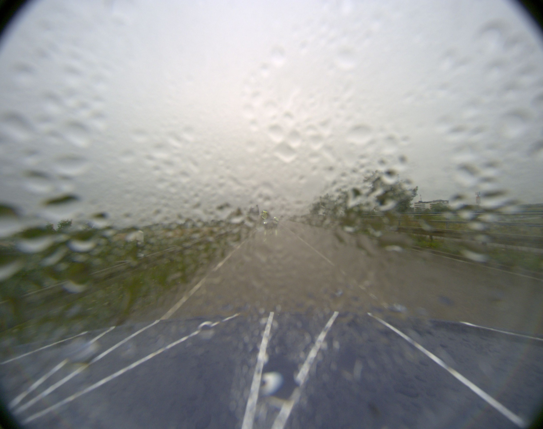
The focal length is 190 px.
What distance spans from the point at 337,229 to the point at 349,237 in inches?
172

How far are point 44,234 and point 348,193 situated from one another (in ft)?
113

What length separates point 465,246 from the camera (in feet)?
23.7

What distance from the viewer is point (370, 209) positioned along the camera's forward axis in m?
27.7

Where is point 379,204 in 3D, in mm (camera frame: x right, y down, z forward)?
(12769, -1450, 22874)

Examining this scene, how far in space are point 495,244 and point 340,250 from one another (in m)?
4.56

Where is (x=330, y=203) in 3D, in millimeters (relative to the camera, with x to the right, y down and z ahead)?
(13660, -2971, 44759)

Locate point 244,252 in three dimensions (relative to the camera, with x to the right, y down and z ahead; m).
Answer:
(-1.30, 1.65, 8.74)

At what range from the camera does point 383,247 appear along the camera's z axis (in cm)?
1030

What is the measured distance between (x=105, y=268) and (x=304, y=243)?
9062 mm

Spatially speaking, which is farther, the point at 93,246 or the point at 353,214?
the point at 353,214

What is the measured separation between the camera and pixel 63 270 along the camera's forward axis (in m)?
6.71

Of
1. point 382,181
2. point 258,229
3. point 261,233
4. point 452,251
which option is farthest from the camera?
point 258,229

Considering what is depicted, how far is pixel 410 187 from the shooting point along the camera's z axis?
20.1 metres

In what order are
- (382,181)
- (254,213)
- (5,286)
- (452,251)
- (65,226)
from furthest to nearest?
(254,213)
(382,181)
(65,226)
(452,251)
(5,286)

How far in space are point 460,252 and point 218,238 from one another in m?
9.59

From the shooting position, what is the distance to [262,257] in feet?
25.4

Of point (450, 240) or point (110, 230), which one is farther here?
point (110, 230)

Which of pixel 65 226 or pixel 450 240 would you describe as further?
pixel 65 226

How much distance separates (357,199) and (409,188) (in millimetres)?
12711

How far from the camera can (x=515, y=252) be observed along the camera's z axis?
5268 millimetres

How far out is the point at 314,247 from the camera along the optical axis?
951 centimetres

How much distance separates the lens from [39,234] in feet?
28.4
